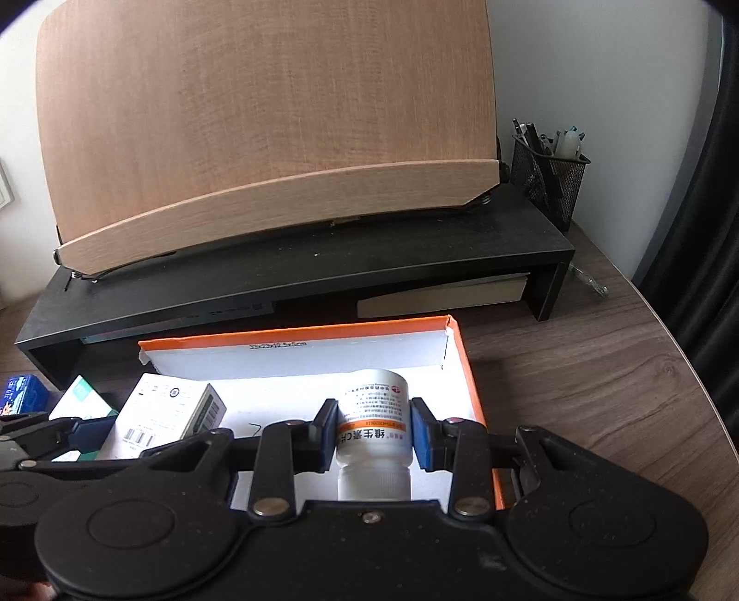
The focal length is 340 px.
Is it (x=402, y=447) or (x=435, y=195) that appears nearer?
(x=402, y=447)

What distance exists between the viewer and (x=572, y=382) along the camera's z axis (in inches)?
9.10

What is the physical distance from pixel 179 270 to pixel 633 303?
42.1 centimetres

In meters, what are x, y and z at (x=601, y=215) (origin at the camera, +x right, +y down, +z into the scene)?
(0.386, -0.182, 0.463)

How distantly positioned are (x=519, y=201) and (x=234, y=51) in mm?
256

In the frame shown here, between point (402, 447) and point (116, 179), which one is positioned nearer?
point (402, 447)

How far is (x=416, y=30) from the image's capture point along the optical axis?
0.584 feet

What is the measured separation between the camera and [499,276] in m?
0.26

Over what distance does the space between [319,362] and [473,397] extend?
0.11m

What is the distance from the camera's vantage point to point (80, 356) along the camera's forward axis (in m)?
0.27

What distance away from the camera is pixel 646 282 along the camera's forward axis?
535 mm

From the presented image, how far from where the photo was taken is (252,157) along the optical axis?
0.711ft

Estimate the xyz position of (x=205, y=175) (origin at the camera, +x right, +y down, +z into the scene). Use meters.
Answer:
(-0.123, -0.110, 0.217)

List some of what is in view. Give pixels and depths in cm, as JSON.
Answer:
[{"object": "black riser", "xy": [324, 272], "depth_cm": 21.3}, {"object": "pale wooden board", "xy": [259, 129], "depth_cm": 20.6}, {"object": "white bottle", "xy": [374, 416], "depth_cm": 12.2}, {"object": "wood-grain desk", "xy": [601, 384], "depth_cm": 22.6}]

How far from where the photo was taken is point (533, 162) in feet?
1.05

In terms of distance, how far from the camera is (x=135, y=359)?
10.58 inches

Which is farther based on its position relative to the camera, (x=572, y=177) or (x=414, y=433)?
(x=572, y=177)

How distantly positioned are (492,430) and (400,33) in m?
0.29
